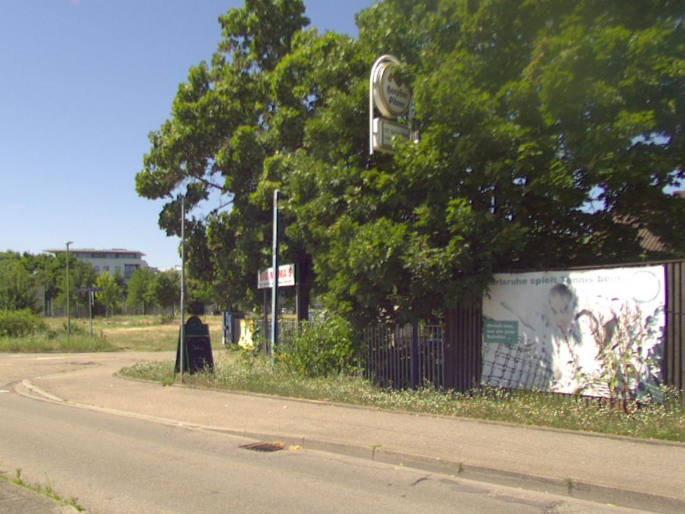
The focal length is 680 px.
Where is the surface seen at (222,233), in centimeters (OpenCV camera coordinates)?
(-386, -74, 2167)

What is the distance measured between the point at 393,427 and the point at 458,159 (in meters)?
3.72

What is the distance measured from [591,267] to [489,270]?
7.67ft

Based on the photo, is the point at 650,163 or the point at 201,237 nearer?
the point at 650,163

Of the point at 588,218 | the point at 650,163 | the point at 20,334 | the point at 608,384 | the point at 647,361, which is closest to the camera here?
the point at 647,361

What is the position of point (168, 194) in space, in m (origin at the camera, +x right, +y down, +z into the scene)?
(-5.36, -1.89, 20.68)

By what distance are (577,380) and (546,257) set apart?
295 cm

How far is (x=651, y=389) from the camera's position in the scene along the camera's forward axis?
9.22 meters

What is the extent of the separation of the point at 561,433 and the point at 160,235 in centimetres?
1482

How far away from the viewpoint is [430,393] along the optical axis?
1138 cm

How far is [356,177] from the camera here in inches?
465

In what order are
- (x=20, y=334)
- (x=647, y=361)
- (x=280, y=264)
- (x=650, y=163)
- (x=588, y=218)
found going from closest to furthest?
(x=647, y=361) → (x=650, y=163) → (x=588, y=218) → (x=280, y=264) → (x=20, y=334)

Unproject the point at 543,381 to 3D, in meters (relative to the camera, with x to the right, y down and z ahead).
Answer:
(2.80, 1.74, 10.11)

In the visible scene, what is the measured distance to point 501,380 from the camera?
414 inches

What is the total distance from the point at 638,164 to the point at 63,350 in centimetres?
2747

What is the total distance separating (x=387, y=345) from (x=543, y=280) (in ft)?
13.9

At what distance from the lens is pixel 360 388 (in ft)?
43.8

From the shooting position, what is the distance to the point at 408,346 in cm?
1219

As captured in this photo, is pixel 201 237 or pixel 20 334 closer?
pixel 201 237

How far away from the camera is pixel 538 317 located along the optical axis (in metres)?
10.3

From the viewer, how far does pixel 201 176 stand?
1936 centimetres

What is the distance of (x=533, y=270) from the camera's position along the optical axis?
35.2 feet

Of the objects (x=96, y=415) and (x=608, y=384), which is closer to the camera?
(x=608, y=384)
